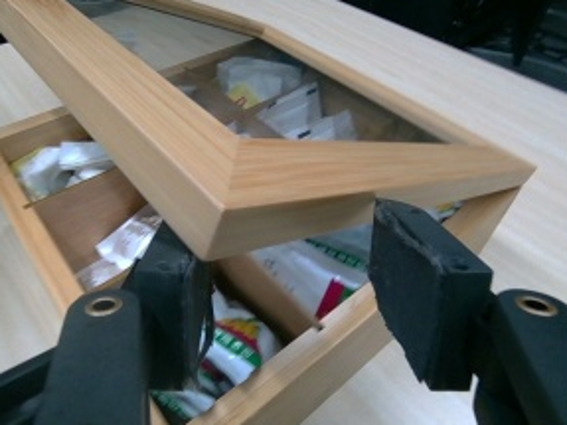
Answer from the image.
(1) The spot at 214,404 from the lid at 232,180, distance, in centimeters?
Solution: 10.1 centimetres
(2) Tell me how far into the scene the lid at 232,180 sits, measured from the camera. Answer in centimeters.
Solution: 7.9 centimetres
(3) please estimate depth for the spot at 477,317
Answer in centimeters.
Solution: 7.1 centimetres
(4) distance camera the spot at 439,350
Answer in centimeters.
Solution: 7.3 centimetres
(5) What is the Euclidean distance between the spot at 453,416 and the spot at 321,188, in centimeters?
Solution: 19.7 centimetres
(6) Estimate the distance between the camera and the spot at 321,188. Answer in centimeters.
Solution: 8.9 centimetres
